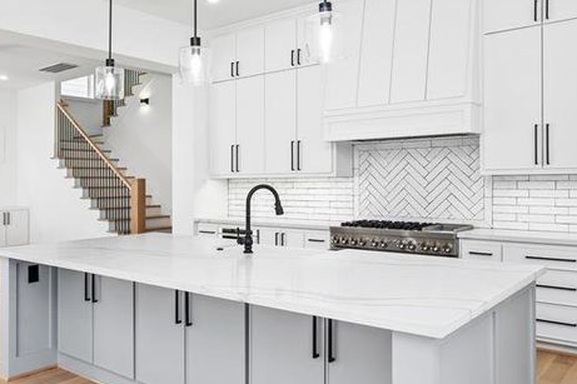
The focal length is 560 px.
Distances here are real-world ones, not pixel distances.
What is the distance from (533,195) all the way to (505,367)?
2.63m

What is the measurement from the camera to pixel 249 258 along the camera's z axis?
2.83 m

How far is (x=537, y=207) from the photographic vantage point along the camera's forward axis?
4.66 metres

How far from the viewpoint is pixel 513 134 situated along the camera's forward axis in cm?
439

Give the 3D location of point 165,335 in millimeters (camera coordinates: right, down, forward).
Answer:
(-655, 759, 2889)

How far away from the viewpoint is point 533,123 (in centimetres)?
430

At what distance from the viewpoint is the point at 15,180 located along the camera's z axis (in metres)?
9.79

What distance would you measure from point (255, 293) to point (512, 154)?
10.0 feet

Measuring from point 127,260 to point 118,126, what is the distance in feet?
27.0

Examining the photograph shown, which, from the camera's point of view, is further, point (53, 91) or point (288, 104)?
point (53, 91)

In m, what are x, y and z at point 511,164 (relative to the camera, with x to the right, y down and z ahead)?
(1.63, -0.21, 4.39)

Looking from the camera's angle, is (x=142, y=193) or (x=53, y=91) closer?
(x=142, y=193)

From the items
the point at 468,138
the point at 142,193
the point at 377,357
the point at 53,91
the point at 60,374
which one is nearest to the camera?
the point at 377,357

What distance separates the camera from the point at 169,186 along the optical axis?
396 inches

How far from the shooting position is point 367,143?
5.52 meters

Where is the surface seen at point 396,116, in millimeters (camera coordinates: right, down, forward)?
(883, -636, 4839)

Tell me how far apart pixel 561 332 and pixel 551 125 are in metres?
1.45

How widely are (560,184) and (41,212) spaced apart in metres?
7.96

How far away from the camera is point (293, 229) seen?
17.5 feet

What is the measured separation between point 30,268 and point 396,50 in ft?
11.0

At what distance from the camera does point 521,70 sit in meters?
4.33

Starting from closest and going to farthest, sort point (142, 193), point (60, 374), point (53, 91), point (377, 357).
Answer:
point (377, 357), point (60, 374), point (142, 193), point (53, 91)

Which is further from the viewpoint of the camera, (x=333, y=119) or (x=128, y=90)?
(x=128, y=90)
